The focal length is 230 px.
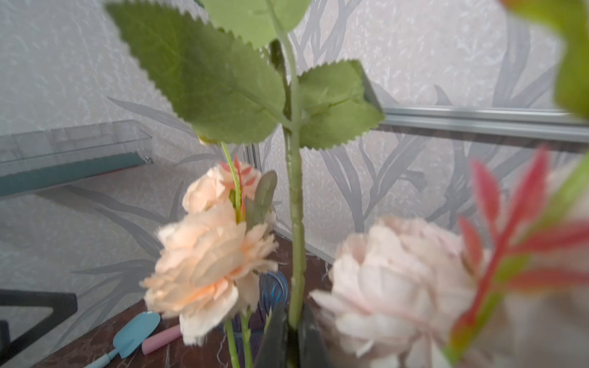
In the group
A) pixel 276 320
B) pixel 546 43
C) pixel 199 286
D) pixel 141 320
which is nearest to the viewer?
pixel 276 320

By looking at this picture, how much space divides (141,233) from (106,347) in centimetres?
23.5

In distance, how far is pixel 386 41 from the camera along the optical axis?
0.41 meters

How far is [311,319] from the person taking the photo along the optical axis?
74 millimetres

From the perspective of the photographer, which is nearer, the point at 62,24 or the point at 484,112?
the point at 484,112

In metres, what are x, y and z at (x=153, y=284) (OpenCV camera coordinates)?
(-0.075, 0.050, 0.120)

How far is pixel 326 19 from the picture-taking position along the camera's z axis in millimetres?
468

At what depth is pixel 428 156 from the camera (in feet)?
1.38

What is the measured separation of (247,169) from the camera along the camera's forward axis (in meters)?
0.17

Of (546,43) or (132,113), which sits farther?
(132,113)

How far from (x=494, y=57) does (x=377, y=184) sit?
267 millimetres

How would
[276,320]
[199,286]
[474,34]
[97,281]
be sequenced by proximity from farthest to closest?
[97,281] > [474,34] > [199,286] > [276,320]

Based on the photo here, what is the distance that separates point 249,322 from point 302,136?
13.94 inches

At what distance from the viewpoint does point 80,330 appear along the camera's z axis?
0.55m

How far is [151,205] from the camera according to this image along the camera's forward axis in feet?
1.97

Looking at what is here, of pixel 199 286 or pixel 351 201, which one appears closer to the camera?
pixel 199 286

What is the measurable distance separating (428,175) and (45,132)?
74.0 cm

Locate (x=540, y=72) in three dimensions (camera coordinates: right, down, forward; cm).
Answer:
(31.7, -13.3, 29.8)

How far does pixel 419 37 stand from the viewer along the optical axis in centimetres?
37.3

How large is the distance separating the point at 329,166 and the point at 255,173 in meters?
0.43

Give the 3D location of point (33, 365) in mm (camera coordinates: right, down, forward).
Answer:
(-525, 339, 452)

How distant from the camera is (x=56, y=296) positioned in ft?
0.60

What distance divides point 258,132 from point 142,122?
23.67 inches
